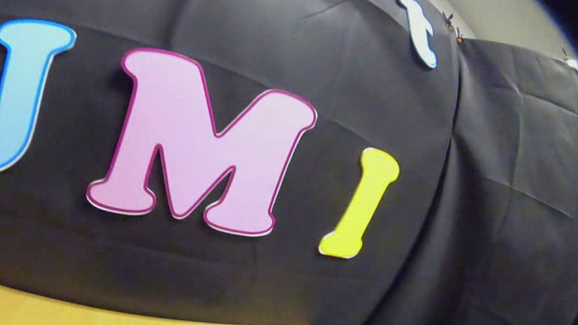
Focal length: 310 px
viewer distance to pixel <99, 252> (m) = 0.443
pixel <316, 233> observed depth (m) = 0.670
camera depth of pixel <27, 66> (m) = 0.311
camera-to-pixel <133, 292> distance (m) = 0.494
3D dist pixel <27, 66> to pixel <133, 292> (m) = 0.537
depth of pixel <17, 204> (m) = 0.345
